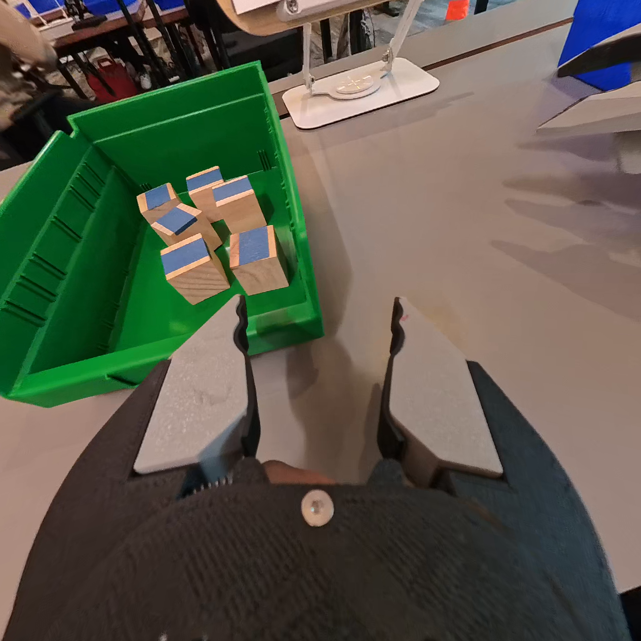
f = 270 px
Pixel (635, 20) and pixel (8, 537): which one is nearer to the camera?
Pixel (8, 537)
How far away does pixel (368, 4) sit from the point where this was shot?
29.9 centimeters
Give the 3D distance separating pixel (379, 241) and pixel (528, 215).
13.4 centimeters
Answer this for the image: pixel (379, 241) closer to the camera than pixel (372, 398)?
No
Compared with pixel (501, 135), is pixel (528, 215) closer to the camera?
Yes
